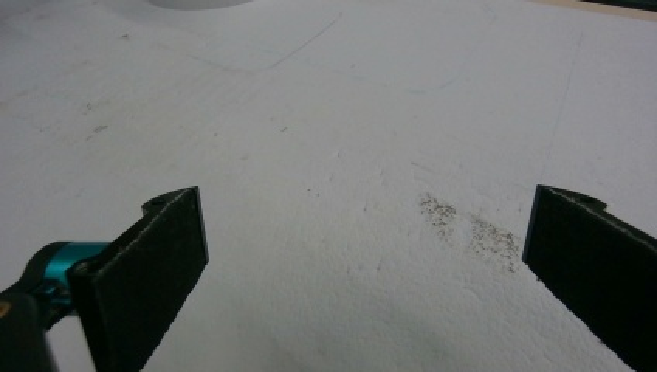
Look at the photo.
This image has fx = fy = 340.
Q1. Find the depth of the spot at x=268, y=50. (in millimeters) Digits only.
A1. 288

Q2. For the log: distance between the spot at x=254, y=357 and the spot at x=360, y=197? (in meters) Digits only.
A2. 0.090

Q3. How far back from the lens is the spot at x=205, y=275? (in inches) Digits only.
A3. 6.1

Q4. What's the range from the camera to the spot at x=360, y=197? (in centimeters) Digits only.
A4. 17.9

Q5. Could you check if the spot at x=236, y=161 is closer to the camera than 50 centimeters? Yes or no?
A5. Yes

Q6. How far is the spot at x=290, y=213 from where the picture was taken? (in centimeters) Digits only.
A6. 17.5

